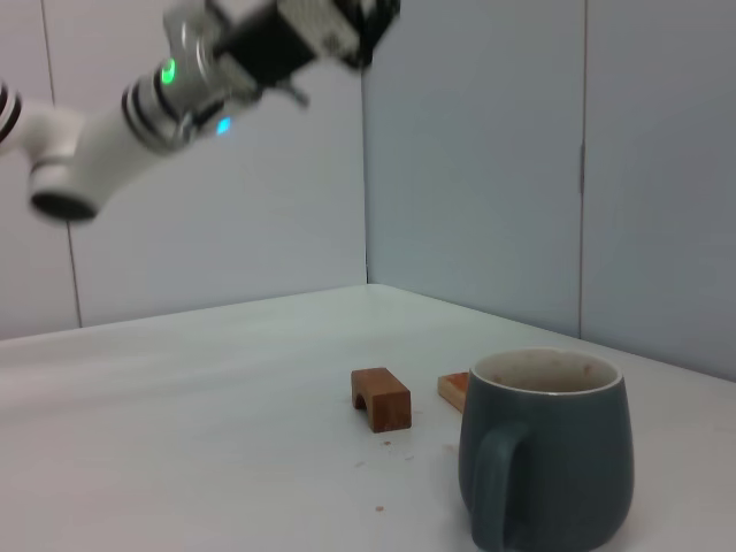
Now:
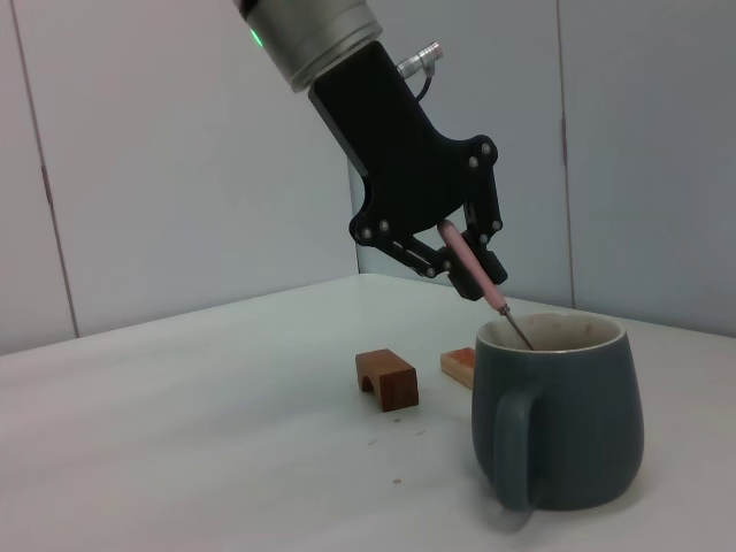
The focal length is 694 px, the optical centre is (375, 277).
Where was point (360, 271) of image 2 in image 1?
[369, 281]
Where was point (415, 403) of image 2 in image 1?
[407, 425]
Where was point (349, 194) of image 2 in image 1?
[363, 203]
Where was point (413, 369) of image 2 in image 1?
[407, 392]
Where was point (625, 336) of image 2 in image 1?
[621, 381]
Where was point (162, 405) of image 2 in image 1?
[155, 406]
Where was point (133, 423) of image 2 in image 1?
[124, 423]
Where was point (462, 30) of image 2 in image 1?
[488, 48]
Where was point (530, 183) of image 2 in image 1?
[545, 207]
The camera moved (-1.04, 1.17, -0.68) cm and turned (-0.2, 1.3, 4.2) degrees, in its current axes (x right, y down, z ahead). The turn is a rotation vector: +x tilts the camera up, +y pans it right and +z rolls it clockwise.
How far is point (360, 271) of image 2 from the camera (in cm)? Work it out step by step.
Match in image 1: (369, 281)
Lens distortion: small
With the camera's turn undone = (369, 281) rotated by (0.2, -1.3, -4.2) degrees = (353, 280)
Shift in y = 280 - 271 = 9 px, too small to triangulate
Depth ~ 107.6 cm
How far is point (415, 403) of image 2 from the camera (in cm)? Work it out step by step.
Match in image 1: (407, 425)
Lens distortion: small
With the camera's turn undone = (407, 425) rotated by (0.2, -1.3, -4.2) degrees = (402, 420)
Shift in y = 420 - 403 = 17 px
Pixels from centre = 420 - 277 = 143 px
Depth = (focal length * move down - pixels from centre * move ahead) / shift = (694 * 1.17 - 143 * (-0.68)) / 17 = (811.98 - (-97.24)) / 17 = 909.22 / 17 = 53.5 cm
